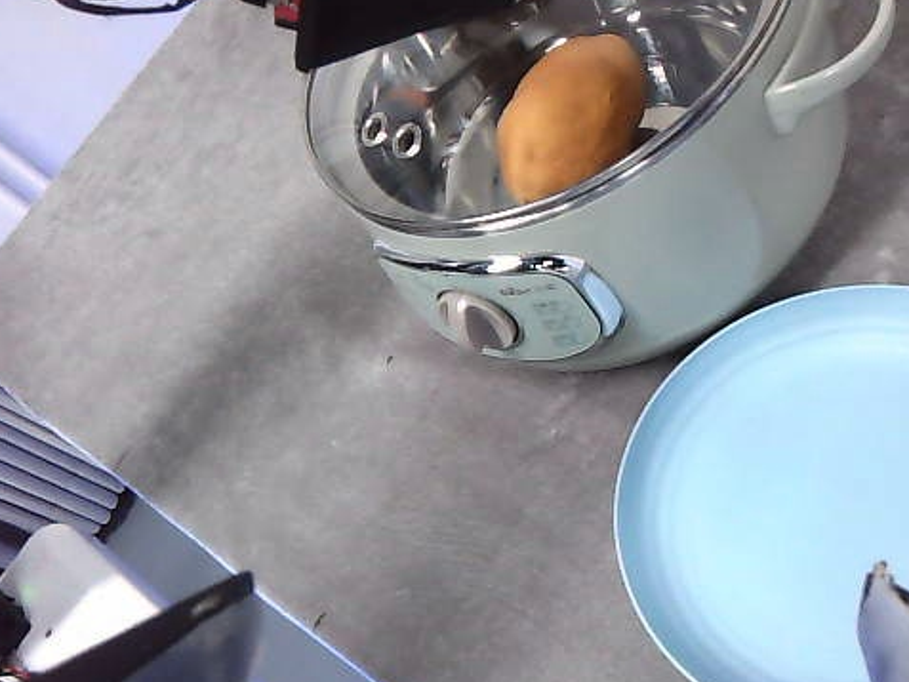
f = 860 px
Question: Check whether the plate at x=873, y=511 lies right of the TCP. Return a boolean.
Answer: true

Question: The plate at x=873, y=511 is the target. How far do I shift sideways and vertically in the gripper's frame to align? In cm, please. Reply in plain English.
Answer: Go 13.2 centimeters to the right and 9.3 centimeters down.

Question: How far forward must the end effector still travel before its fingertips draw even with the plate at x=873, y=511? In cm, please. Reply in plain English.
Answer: 21.4 centimeters from the fingertips.

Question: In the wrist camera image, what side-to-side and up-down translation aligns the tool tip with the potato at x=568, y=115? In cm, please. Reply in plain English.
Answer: 0.3 centimeters to the right and 6.4 centimeters up.

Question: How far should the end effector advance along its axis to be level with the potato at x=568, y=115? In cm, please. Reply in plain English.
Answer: Around 31.3 centimeters forward.

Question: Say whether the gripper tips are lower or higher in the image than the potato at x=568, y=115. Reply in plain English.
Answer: The gripper tips are lower in the image.

